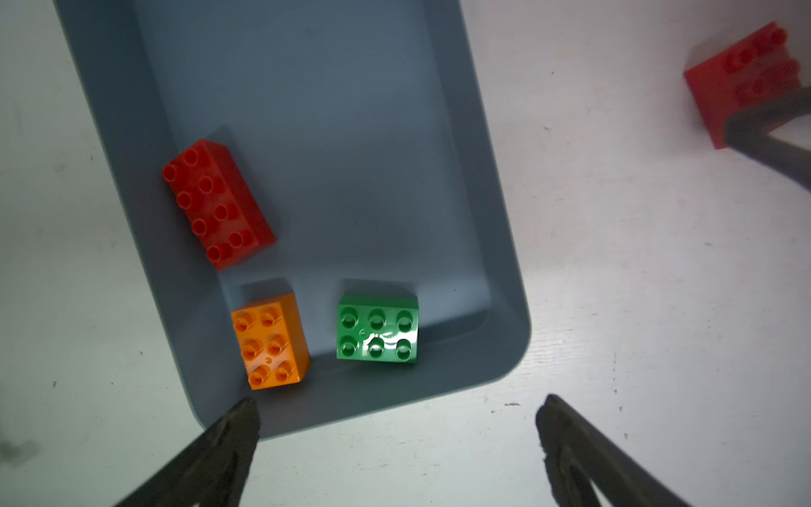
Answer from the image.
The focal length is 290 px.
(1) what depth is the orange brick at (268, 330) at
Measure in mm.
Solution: roughly 170 millimetres
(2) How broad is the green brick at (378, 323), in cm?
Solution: roughly 4.6 centimetres
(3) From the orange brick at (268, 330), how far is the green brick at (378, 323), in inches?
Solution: roughly 2.6 inches
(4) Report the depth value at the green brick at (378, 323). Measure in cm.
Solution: roughly 16.6 centimetres
